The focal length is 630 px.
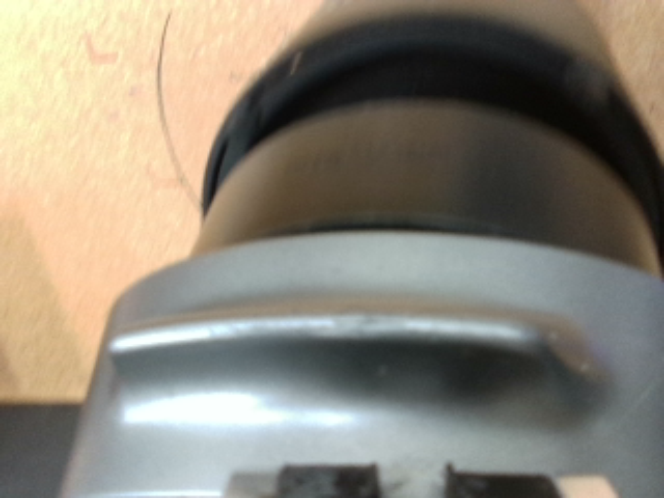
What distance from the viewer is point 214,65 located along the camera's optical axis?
0.44 m

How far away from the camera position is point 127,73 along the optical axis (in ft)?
1.50

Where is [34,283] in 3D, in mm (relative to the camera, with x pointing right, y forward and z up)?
(-284, 588, -33)

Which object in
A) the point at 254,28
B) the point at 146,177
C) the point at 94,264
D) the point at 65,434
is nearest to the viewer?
the point at 254,28

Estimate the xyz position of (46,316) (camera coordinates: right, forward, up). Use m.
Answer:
(-0.282, 0.609, -0.065)

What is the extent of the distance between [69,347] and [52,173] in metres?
0.19

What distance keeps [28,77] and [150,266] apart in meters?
0.17

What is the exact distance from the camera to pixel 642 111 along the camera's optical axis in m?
0.40

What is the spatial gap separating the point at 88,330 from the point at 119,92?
0.828ft

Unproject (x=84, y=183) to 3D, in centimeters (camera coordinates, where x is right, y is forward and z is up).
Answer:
(-21.0, 51.8, 5.2)

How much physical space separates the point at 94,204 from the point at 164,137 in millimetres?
97

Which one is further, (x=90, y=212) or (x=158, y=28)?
(x=90, y=212)

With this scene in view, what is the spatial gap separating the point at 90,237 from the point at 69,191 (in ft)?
0.14

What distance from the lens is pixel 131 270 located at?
55.8 cm

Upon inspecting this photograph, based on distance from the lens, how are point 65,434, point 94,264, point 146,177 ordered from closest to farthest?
1. point 146,177
2. point 94,264
3. point 65,434

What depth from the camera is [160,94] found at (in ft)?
1.51

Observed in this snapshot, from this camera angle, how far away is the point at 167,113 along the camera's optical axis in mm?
469

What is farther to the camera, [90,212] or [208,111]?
[90,212]

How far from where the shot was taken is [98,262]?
56.0cm

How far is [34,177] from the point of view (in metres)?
0.52

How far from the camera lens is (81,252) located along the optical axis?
0.56 metres

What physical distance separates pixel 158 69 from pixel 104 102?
0.179 ft

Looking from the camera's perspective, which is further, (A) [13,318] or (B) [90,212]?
(A) [13,318]
